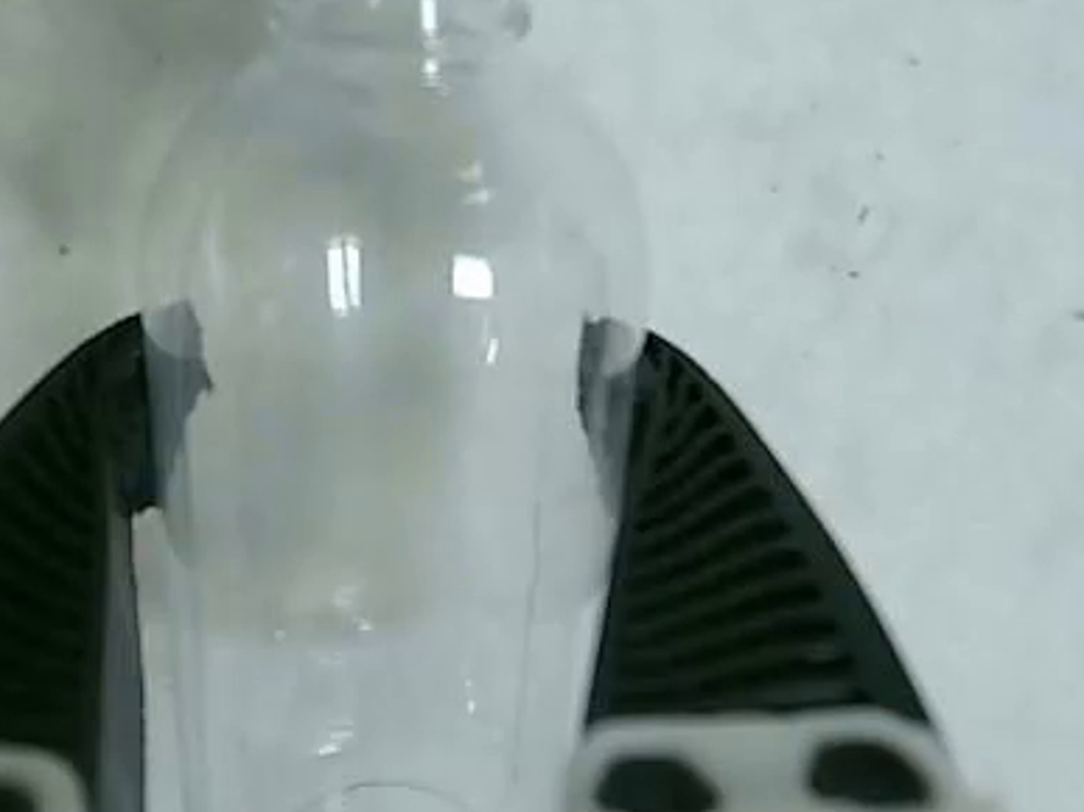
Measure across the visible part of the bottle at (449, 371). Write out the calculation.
True size ≈ 5.0 cm
Edges: (149, 371), (626, 371)
Apparent size = 626 - 149 = 477 px
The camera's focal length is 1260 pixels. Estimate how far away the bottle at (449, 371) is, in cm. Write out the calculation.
Distance from the camera = focal length × true size / apparent size = 1260 × 5.0 / 477 = 13.2 cm
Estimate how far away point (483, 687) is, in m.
0.153
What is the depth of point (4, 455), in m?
0.112
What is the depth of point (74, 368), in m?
0.127
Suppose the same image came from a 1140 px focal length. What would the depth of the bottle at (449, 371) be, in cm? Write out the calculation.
Distance from the camera = focal length × true size / apparent size = 1140 × 5.0 / 477 = 11.9 cm
